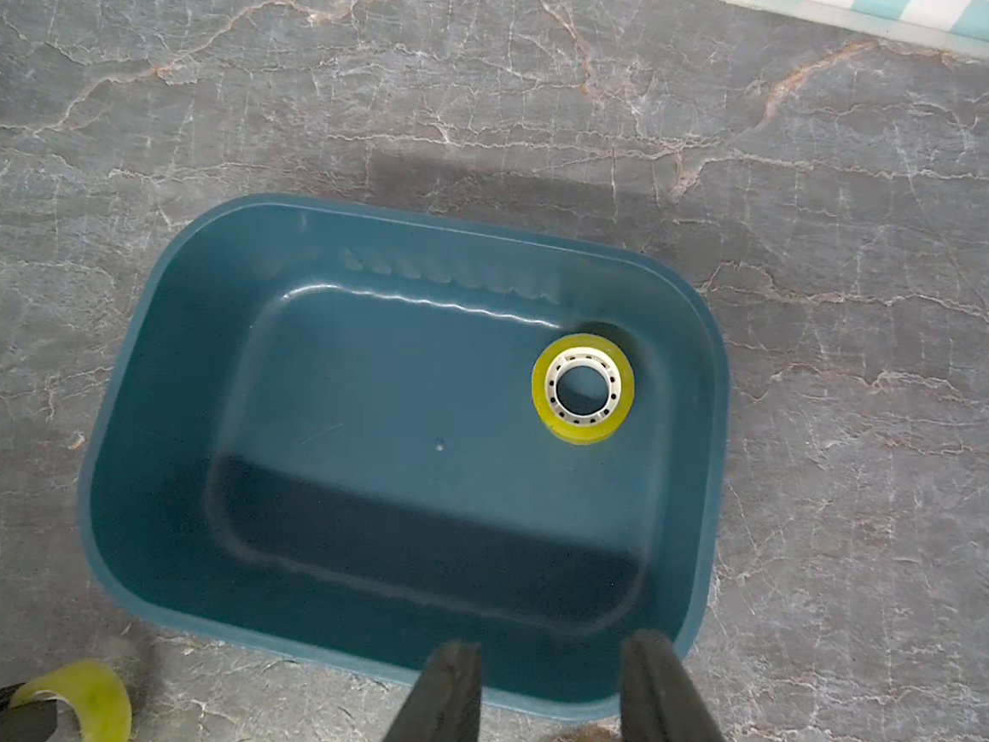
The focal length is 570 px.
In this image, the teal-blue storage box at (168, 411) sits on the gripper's left.
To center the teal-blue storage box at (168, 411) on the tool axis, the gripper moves 18 centimeters left and 5 centimeters down.
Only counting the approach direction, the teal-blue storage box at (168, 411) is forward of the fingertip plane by 16 centimeters.
